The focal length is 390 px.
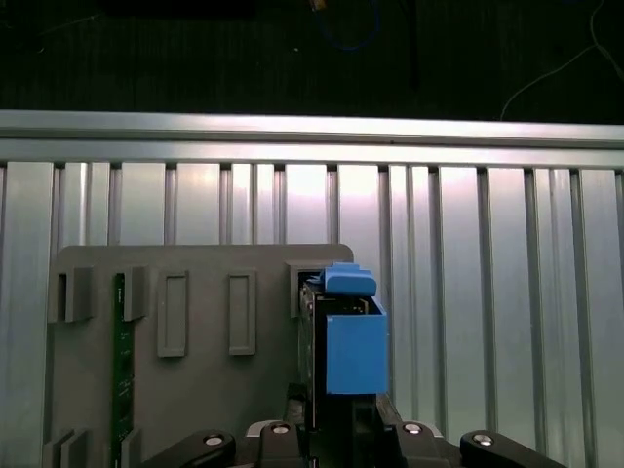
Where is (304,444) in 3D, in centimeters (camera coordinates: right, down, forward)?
(-0.2, 6.3, 11.7)

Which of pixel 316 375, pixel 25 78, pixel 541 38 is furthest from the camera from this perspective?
pixel 541 38

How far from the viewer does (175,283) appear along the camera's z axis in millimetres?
261

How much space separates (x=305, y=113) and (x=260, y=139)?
0.861m

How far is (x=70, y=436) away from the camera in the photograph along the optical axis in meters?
0.250

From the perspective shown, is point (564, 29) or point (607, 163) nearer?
point (607, 163)

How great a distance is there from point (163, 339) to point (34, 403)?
10.2cm

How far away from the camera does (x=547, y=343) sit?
0.984 feet

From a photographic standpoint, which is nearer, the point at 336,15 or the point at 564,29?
the point at 336,15

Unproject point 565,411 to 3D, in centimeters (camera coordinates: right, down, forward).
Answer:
(19.8, 13.5, 29.8)

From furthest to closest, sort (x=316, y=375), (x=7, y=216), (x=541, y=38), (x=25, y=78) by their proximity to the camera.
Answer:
(x=541, y=38) > (x=25, y=78) > (x=7, y=216) > (x=316, y=375)

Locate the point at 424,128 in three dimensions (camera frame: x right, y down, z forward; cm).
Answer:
(8.7, -8.6, 29.8)

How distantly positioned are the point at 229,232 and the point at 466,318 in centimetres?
19.1

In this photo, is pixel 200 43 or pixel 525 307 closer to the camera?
pixel 525 307

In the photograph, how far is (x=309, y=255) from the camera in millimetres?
277

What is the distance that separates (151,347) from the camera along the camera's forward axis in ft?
0.859

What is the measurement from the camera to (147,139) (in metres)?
0.281

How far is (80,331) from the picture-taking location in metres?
0.259

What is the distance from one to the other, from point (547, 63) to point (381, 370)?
1414mm

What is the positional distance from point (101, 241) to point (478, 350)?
0.290m

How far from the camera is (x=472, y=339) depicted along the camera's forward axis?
295 mm

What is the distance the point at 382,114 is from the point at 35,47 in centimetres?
98.1

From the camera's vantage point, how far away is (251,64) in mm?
1094
